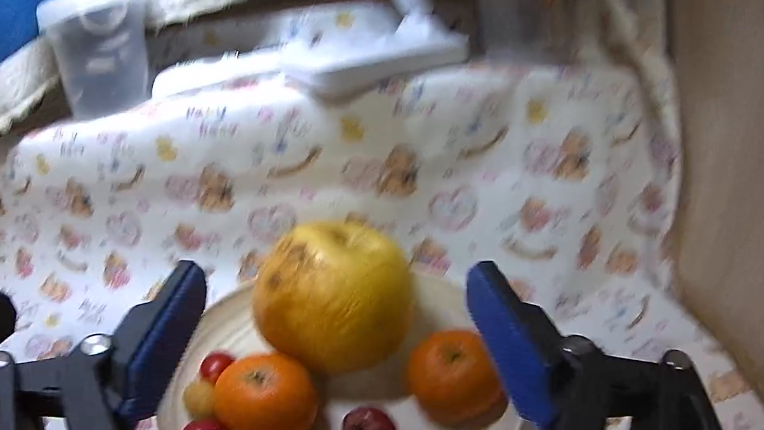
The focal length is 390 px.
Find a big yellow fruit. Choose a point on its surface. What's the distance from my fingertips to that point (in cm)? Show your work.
Where the fingertips would meet: pixel (340, 266), depth ≈ 12.9 cm
Big yellow fruit: pixel (331, 293), depth ≈ 17.2 cm
Ahead = object depth - fingertip depth = 17.2 - 12.9 = 4.3 cm
Right of the fingertips ≈ -0.4 cm
Down from the fingertips ≈ 2.5 cm
Straight-line distance = √(ahead² + right² + down²) = √(4.3² + (-0.4)² + 2.5²) = 5.0 cm
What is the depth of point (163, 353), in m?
0.08
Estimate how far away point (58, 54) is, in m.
0.25
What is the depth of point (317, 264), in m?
0.18
